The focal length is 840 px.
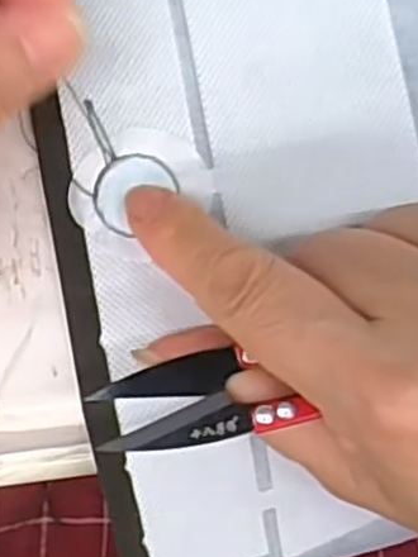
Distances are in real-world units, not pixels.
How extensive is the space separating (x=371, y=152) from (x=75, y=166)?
0.258 ft

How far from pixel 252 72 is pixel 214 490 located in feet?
0.376

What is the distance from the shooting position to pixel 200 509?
0.233 metres

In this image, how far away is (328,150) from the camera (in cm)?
22.9

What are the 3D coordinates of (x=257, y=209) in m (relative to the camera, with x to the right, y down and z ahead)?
(0.013, -0.018, 0.226)

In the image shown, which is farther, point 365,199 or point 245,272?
point 365,199

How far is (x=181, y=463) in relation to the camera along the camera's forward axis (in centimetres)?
22.8

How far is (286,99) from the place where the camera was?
231mm

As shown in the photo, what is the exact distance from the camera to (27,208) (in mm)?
228

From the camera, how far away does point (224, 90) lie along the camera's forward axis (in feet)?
0.758

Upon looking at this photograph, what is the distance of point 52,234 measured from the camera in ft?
0.738

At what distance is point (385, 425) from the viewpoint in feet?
0.563

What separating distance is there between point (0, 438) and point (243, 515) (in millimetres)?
72

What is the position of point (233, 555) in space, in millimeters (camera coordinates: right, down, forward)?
(7, 80, 240)

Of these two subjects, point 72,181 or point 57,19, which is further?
point 72,181

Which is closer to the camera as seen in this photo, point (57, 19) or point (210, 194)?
point (57, 19)

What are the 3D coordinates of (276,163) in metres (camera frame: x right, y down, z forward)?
(0.018, -0.030, 0.228)

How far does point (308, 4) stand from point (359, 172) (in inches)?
1.89

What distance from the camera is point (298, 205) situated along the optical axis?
0.742 ft

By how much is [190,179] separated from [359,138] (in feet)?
0.149

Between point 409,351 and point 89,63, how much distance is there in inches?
4.68
